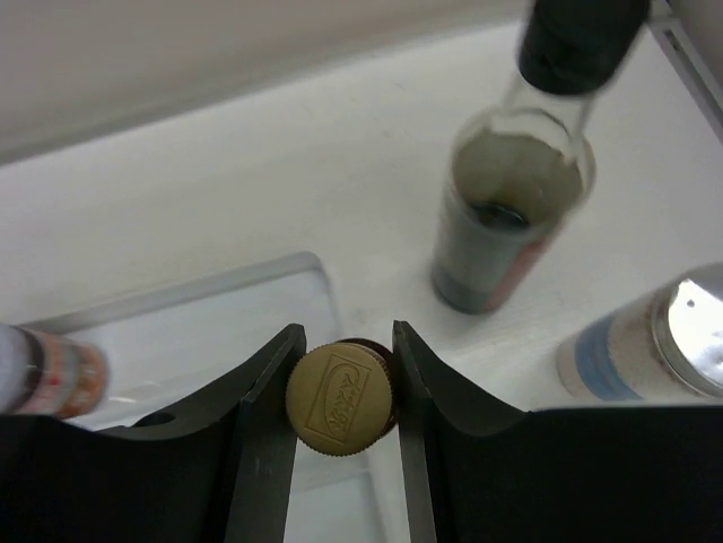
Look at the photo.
Looking at this photo, what's the depth of point (671, 119) (m)? Answer: 0.385 metres
I need to know which is nearer the camera, point (225, 80) or point (384, 276). Answer: point (384, 276)
From where this photo was taken, how far away is point (329, 19) (m)? Answer: 0.411 metres
what is distance of point (199, 319) to the camera
Report lengths in m. Answer: 0.363 metres
Depth estimate for point (185, 144), please. Report lengths in m. Answer: 0.421 metres
From the camera, how far is point (73, 373) (m)? Answer: 0.311 metres
Please estimate how far point (73, 373) lies from point (199, 319). Report lengths in m. Answer: 0.094 metres
